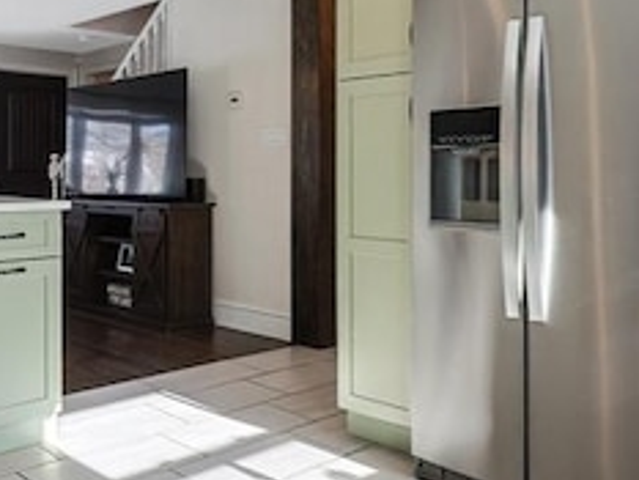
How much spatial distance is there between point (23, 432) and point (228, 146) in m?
2.86

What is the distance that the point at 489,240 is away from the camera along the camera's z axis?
255 centimetres

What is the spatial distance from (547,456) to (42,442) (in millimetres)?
1773

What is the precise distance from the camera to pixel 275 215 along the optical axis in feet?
16.5

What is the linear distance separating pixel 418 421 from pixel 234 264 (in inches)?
106

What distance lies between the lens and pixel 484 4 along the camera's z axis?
248 cm

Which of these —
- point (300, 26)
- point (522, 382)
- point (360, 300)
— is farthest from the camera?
point (300, 26)

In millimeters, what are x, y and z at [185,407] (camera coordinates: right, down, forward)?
(-628, 747, 3451)

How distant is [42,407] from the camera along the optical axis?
2848 mm

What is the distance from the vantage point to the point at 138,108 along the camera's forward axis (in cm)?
549

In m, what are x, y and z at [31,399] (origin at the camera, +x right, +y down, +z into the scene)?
(-1.11, 0.61, 2.81)

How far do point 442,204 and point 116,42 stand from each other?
5.58 m

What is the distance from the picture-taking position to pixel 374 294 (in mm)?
3066

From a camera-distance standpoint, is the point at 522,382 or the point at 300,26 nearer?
the point at 522,382

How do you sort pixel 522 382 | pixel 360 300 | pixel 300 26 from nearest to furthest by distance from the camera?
pixel 522 382
pixel 360 300
pixel 300 26

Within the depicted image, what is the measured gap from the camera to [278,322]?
5032 mm

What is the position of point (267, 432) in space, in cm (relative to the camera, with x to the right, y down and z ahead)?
(-24, 77, 320)

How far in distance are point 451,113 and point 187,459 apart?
155 centimetres

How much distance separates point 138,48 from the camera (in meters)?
5.94

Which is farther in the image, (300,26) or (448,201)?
(300,26)

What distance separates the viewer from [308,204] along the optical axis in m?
4.58

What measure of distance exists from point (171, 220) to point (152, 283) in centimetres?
47
